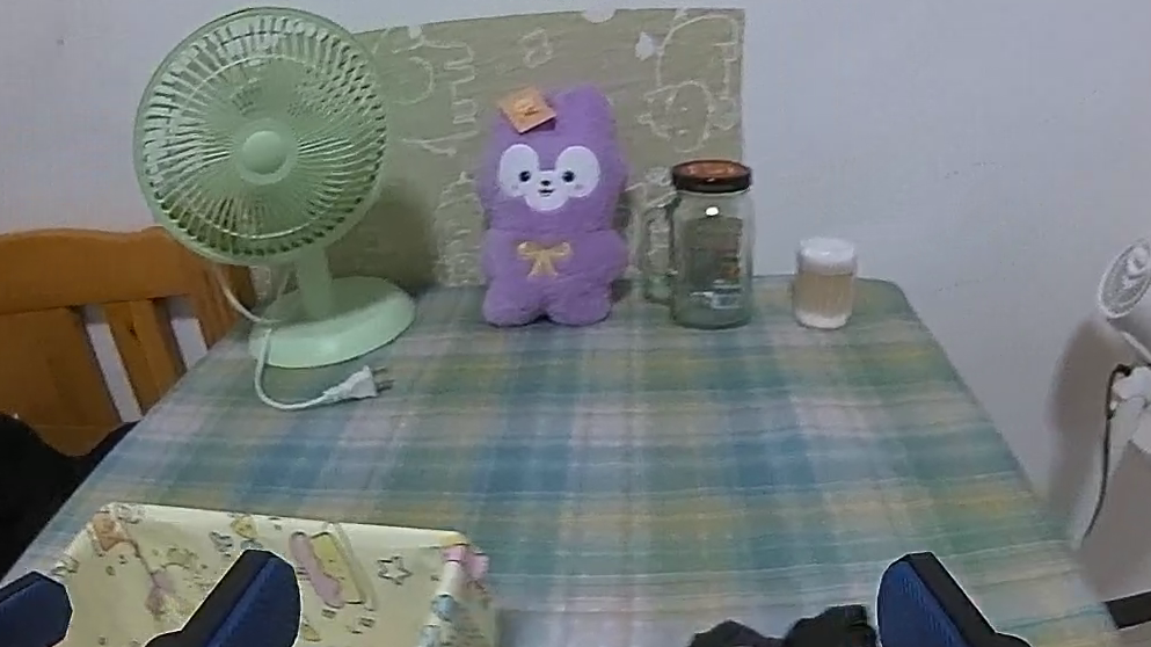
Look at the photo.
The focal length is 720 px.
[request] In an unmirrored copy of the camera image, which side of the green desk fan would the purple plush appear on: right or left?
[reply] right
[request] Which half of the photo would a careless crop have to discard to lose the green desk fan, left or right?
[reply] left
